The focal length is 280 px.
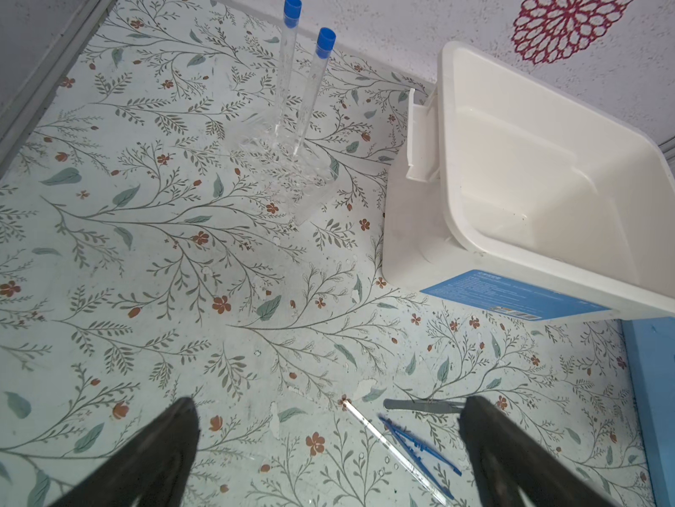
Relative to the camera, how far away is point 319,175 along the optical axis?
0.400 metres

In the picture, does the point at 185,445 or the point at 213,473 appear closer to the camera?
the point at 185,445

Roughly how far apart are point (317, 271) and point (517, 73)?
12.39 inches

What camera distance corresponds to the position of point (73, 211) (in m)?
0.288

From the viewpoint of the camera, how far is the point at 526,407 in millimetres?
376

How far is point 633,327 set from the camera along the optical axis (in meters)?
0.473

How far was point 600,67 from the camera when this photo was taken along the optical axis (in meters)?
0.556

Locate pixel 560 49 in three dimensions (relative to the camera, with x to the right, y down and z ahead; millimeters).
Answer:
(419, -357, 534)

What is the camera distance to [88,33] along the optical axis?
1.220 feet

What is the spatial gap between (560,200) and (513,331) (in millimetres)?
211

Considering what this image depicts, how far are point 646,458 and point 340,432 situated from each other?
457 millimetres

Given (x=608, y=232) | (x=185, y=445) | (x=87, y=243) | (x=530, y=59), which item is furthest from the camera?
(x=530, y=59)

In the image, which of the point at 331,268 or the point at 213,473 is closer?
the point at 213,473

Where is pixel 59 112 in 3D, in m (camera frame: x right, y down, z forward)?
(-0.319, -0.152, 0.319)

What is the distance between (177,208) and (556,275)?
37.7 cm

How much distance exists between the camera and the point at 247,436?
0.269 meters

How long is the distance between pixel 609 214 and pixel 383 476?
42.8 centimetres

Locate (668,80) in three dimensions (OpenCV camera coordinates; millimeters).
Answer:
(655, -319, 568)

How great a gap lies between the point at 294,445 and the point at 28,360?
243mm

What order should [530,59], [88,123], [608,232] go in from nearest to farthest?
[88,123] < [608,232] < [530,59]

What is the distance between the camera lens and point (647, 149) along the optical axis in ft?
1.197

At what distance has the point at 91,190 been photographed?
301 mm

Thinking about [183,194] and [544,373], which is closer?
[183,194]
